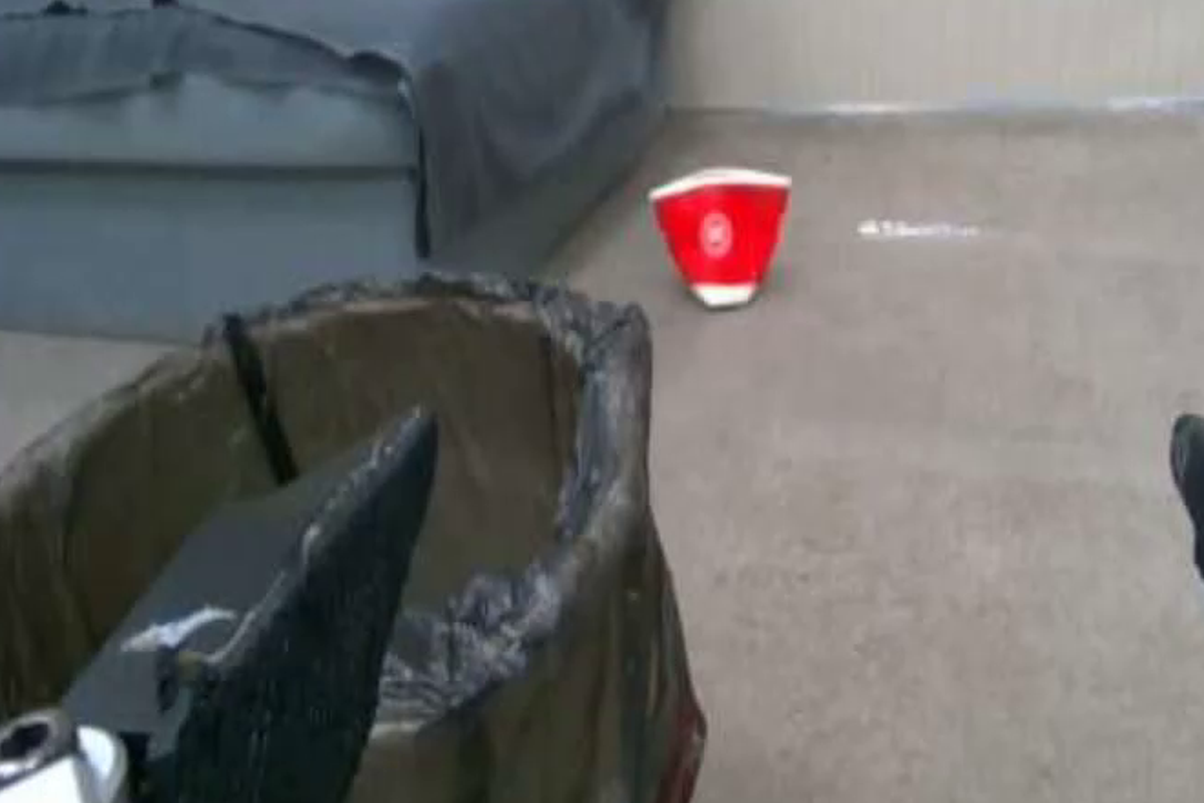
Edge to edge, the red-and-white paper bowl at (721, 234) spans 5.1 in.
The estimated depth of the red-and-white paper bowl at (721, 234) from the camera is 38.2 in.
